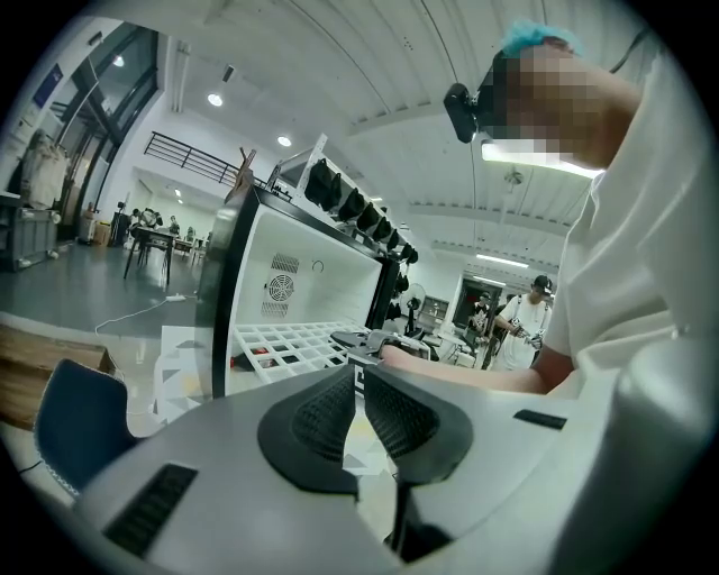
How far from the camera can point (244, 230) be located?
197mm

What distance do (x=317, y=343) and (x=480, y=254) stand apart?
4.486 m

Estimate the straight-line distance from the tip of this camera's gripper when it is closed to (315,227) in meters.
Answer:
0.252

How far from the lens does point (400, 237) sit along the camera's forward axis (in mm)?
1922

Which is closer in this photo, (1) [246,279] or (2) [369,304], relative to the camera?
(1) [246,279]

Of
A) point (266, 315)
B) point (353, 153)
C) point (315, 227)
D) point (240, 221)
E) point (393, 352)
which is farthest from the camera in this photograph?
point (353, 153)

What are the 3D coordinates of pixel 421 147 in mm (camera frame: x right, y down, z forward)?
(733, -1618, 1590)

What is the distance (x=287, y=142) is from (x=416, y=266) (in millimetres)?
4311

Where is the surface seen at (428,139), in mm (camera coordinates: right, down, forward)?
(758, -1597, 1434)

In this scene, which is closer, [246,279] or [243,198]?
[243,198]

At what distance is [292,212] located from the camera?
0.794 feet

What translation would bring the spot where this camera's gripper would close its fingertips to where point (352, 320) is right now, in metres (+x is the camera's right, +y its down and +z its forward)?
(-0.029, 0.054, 0.408)

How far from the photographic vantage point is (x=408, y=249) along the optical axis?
6.991 feet

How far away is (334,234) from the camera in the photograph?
33.0 centimetres

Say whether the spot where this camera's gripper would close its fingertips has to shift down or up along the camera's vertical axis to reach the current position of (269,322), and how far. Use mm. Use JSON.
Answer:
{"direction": "down", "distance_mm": 58}

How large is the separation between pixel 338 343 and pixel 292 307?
0.267 m

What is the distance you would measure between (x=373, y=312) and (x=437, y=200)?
2.968 m

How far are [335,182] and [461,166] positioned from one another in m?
1.766

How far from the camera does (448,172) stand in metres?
1.841

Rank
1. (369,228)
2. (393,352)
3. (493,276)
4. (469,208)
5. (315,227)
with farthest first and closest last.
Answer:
1. (493,276)
2. (469,208)
3. (369,228)
4. (315,227)
5. (393,352)

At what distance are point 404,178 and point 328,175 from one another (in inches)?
76.94

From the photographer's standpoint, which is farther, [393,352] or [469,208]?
[469,208]

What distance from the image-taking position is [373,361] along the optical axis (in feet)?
0.721

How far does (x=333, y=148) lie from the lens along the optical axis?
182.8cm

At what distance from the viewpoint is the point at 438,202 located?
267.2 cm

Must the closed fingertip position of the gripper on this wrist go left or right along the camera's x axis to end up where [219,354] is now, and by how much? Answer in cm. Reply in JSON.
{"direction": "left", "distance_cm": 21.5}

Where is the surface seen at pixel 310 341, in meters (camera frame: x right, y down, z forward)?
(-0.095, 0.110, 0.318)
